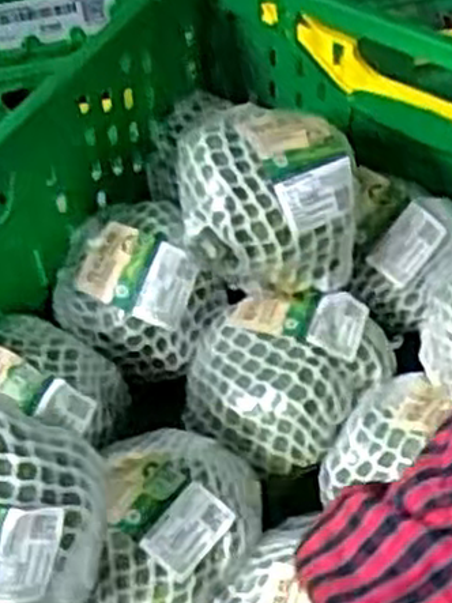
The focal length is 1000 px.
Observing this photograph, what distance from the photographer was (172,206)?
73.9 centimetres

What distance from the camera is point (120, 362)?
721 mm

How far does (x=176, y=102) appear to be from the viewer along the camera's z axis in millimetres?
798

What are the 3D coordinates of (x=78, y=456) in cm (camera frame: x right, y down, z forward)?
(-8.2, 8.7, 54.9)

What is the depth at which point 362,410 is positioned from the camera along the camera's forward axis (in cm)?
65.5

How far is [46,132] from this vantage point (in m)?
0.699

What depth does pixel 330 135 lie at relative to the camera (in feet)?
2.159

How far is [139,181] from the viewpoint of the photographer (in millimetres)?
806

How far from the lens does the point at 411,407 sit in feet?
2.053

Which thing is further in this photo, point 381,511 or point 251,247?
point 251,247

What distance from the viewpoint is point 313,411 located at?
25.27 inches

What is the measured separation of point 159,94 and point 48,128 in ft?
0.373

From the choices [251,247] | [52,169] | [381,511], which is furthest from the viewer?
[52,169]

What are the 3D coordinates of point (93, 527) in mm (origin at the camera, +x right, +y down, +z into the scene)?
(-73, 124, 535)

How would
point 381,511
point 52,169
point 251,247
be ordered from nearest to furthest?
point 381,511, point 251,247, point 52,169

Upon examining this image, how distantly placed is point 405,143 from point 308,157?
6.24 inches

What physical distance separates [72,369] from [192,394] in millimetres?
85

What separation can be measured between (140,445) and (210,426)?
59 millimetres

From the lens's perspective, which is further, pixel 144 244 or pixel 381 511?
pixel 144 244

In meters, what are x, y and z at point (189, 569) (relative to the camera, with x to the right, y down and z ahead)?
(-0.021, 0.157, 0.571)

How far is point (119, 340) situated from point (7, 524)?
23.1cm

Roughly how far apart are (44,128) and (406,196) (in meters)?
0.260
